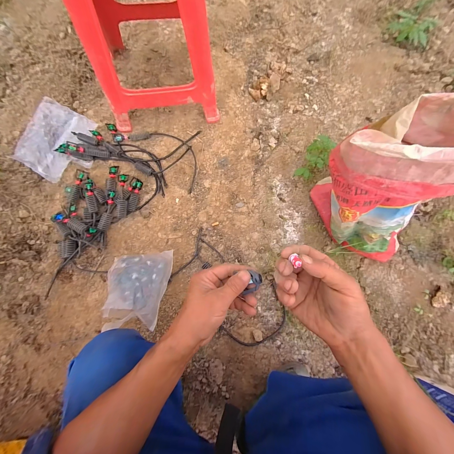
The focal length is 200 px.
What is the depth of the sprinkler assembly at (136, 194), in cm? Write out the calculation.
Opposite edges: (137, 178), (131, 212)
Real span ≈ 11.5 cm
Apparent span = √((137 − 131)² + (212 − 178)²) = 35 px
Distance = focal length × real span / apparent span = 200 × 11.5 / 35 = 65.7 cm
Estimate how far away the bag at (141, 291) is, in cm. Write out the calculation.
Opposite edges: (152, 253), (151, 331)
Real span ≈ 22.6 cm
Apparent span = √((152 − 151)² + (331 − 253)²) = 78 px
Distance = focal length × real span / apparent span = 200 × 22.6 / 78 = 57.9 cm
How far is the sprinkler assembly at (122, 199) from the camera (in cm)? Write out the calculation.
Opposite edges: (123, 174), (120, 218)
Real span ≈ 14.5 cm
Apparent span = √((123 − 120)² + (218 − 174)²) = 44 px
Distance = focal length × real span / apparent span = 200 × 14.5 / 44 = 65.9 cm
